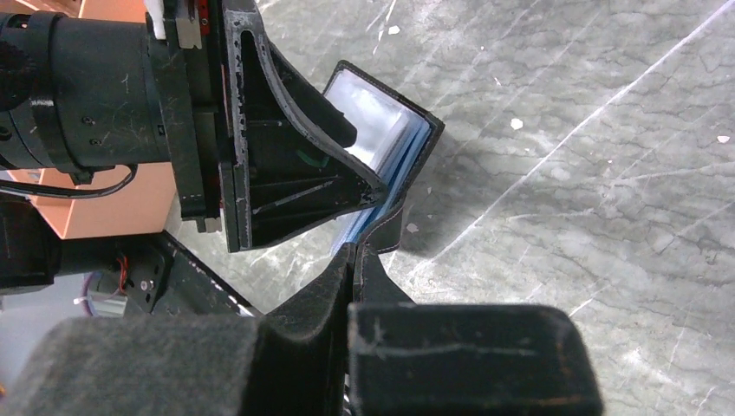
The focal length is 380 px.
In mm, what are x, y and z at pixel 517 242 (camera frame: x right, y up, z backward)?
(87, -22, -229)

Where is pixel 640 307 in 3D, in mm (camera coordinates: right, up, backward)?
(142, -54, -199)

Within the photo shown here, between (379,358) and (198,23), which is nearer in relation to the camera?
(379,358)

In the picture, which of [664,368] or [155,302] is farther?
[155,302]

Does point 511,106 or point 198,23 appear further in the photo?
point 511,106

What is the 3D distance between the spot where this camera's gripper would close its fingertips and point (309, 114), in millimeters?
97

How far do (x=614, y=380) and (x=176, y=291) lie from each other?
381 millimetres

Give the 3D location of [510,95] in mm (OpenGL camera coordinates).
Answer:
(84, 68, -231)

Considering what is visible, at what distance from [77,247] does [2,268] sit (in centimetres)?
6.7

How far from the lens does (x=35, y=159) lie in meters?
0.136

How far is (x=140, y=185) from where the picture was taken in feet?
1.162

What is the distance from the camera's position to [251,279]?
336 millimetres

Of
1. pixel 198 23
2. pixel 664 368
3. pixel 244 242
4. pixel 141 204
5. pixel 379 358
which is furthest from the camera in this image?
pixel 141 204

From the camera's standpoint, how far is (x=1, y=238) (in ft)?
1.021

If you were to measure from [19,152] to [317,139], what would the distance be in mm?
105

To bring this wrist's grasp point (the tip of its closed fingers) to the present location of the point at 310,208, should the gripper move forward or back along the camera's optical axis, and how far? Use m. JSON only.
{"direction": "forward", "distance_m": 0.036}

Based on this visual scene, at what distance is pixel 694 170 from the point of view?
0.188m

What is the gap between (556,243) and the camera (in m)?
0.218

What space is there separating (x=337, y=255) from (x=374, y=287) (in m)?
0.036

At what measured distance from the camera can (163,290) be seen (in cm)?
39.2

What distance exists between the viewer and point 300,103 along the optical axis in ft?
0.671

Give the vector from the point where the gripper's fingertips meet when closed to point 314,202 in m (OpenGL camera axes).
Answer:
(-0.024, 0.021, -0.035)

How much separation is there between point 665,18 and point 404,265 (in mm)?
204

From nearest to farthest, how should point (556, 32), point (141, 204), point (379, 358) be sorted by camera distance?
point (379, 358) < point (556, 32) < point (141, 204)

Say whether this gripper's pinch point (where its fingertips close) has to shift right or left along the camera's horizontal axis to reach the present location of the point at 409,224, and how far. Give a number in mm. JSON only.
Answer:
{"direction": "right", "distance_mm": 30}

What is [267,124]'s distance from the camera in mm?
147

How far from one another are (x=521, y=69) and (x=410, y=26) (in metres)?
0.085
